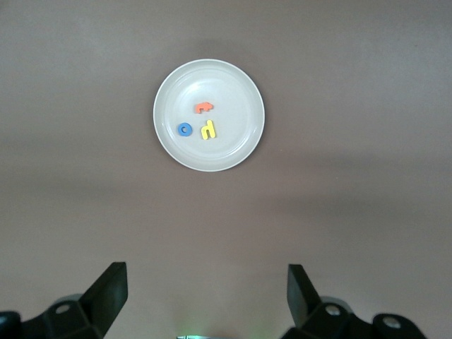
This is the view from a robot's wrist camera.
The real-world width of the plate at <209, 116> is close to 19.8 cm.
